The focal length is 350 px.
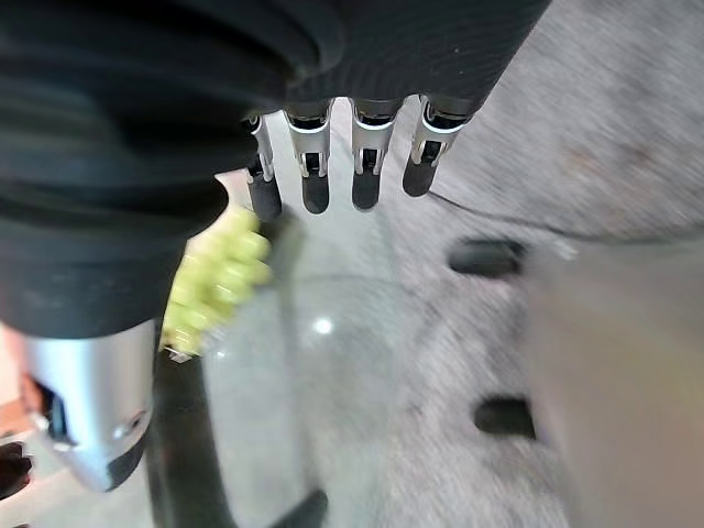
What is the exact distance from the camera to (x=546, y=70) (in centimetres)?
58.5

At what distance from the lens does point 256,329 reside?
2.534 feet

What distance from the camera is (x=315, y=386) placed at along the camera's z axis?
0.744 m

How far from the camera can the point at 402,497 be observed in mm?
714

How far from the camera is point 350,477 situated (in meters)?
0.740

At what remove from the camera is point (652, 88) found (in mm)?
545

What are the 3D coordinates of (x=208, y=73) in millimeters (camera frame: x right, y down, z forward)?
(-16, -27, 45)

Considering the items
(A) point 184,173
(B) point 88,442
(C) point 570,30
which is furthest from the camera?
(C) point 570,30

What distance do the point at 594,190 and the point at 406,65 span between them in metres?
0.661

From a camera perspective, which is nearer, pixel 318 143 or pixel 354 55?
pixel 354 55

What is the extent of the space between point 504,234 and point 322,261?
1.124 ft

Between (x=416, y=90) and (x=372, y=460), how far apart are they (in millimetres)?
764

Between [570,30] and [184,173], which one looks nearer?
[184,173]

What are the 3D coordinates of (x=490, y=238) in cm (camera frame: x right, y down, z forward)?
(27.7, -8.0, 62.2)

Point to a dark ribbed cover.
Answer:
[132, 110]

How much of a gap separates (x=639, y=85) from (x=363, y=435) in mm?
786

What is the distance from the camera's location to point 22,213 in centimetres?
4.3

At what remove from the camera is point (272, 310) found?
0.757 m
